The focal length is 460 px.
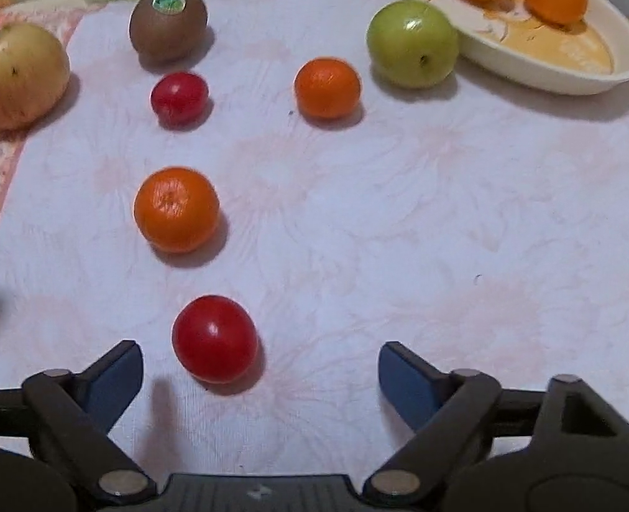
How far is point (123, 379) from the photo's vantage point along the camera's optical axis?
117 millimetres

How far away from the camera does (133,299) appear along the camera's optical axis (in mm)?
191

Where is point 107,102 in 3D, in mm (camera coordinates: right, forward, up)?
(-127, 257, 95)

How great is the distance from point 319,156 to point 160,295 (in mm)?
106

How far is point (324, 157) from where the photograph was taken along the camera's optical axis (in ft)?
0.77

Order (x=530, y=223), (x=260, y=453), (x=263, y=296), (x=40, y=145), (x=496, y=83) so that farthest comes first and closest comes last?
(x=496, y=83), (x=40, y=145), (x=530, y=223), (x=263, y=296), (x=260, y=453)

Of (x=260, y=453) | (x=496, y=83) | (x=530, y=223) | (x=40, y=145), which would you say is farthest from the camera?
(x=496, y=83)

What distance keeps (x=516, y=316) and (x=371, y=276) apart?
68mm

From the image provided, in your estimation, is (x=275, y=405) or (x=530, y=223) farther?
(x=530, y=223)

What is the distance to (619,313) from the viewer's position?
19.1cm

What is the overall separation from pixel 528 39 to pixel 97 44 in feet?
1.07

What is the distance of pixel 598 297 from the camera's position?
196mm

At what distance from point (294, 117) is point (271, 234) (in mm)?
77

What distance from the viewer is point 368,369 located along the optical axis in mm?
178

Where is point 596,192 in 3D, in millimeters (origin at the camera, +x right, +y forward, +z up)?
(163, 229, 34)

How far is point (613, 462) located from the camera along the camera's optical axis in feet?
0.18

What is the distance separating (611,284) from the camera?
20.0 cm

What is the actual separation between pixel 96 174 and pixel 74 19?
201 millimetres

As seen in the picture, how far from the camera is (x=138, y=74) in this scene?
27.1 centimetres

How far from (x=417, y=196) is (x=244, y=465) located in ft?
0.47

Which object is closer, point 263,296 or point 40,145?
point 263,296

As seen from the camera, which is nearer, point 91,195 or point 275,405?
point 275,405

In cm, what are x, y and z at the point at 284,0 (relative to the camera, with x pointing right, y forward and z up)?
(-1.8, 31.8, 19.6)
